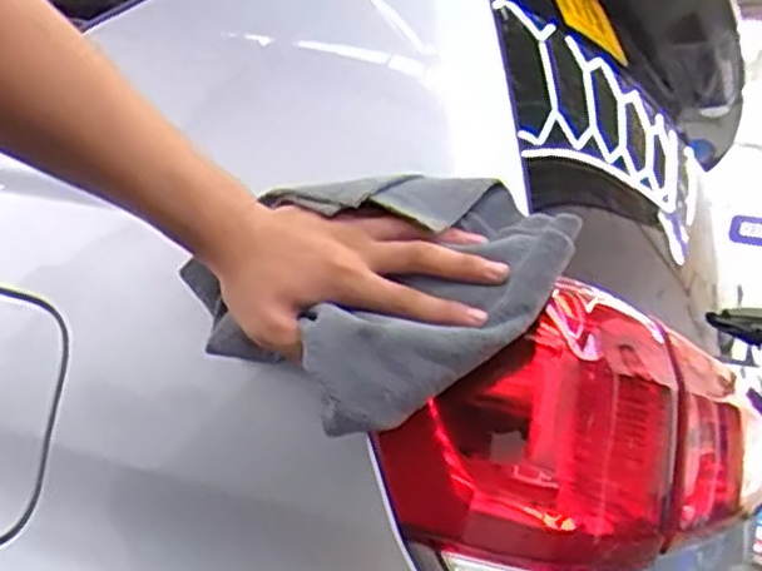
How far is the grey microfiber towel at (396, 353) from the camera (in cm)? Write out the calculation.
Edges: (183, 265), (568, 265)
True span ≈ 24.2 cm
Span in the image = 568 - 183 = 385 px
Focal length ≈ 810 px
Distance = focal length × true span / span in the image = 810 × 24.2 / 385 = 50.9 cm
